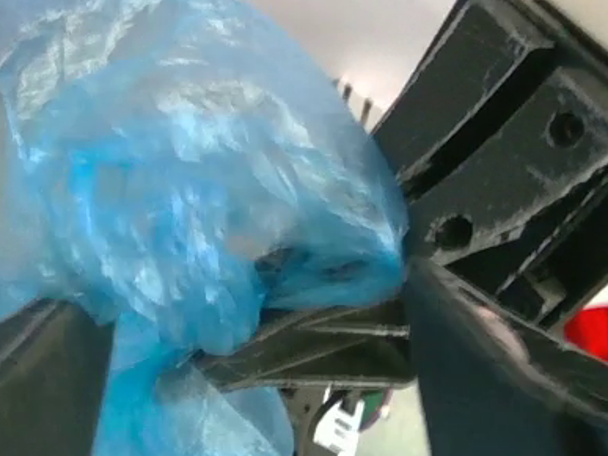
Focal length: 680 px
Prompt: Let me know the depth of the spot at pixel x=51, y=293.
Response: 11.9 cm

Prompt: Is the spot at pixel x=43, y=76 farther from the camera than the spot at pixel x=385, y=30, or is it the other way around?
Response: the spot at pixel x=385, y=30

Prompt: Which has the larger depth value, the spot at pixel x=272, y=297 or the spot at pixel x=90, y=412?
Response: the spot at pixel x=272, y=297

